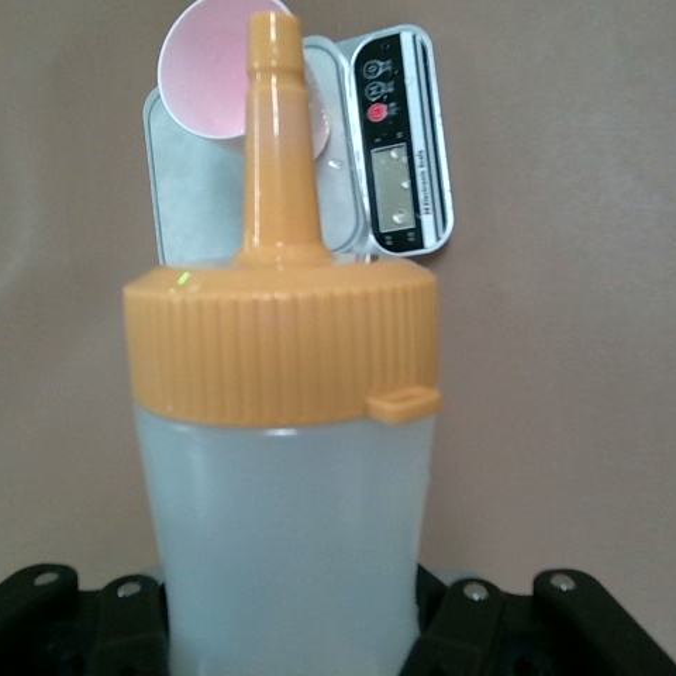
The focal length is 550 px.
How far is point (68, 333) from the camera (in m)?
0.438
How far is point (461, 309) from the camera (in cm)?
35.2
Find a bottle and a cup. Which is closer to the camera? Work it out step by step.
Bottle: pixel (285, 465), depth ≈ 8.4 cm
Cup: pixel (207, 83), depth ≈ 27.1 cm
Compare the depths: 8.4 < 27.1
Answer: bottle
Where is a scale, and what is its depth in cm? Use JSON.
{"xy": [389, 140], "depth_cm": 34.6}
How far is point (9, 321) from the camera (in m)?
0.455
